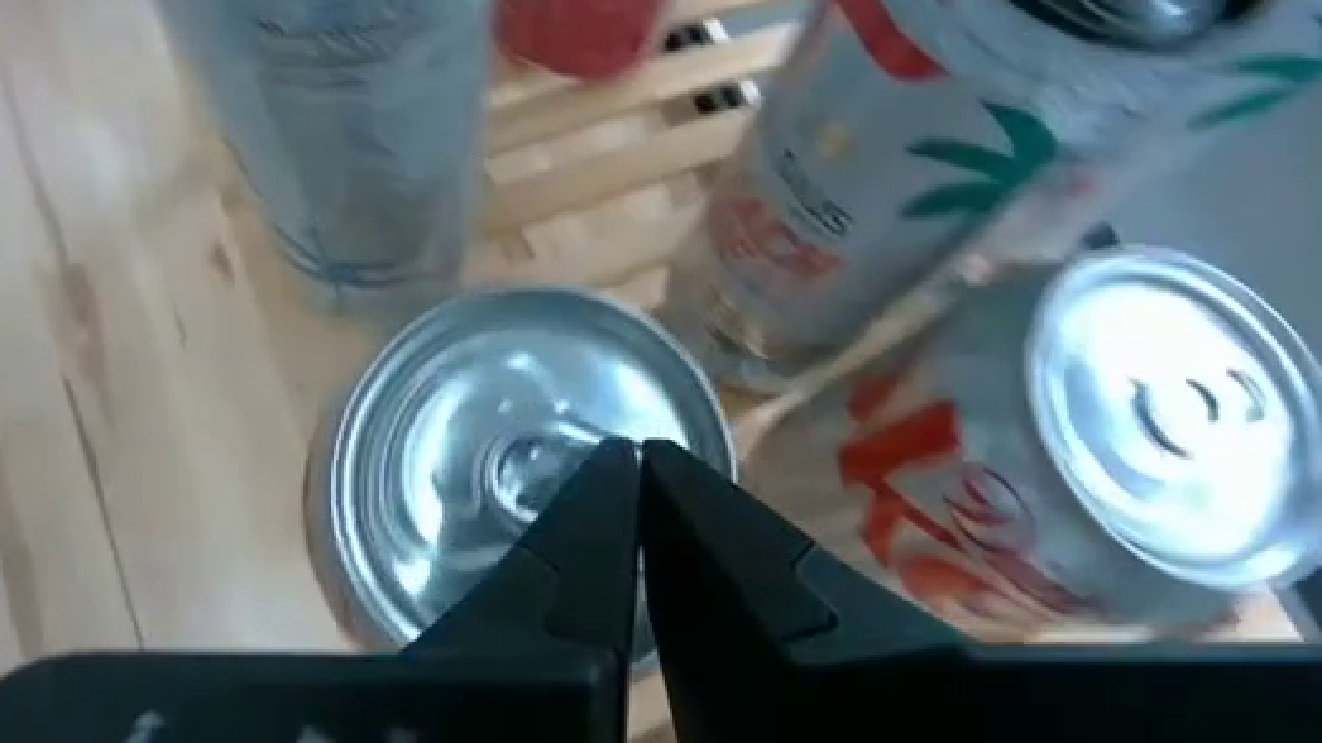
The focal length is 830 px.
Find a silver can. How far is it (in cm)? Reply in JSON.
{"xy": [1075, 466], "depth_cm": 11.9}
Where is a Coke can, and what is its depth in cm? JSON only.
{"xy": [1019, 8], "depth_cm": 10.5}
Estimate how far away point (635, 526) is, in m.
0.080
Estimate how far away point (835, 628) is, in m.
0.060
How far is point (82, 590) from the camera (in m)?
0.353
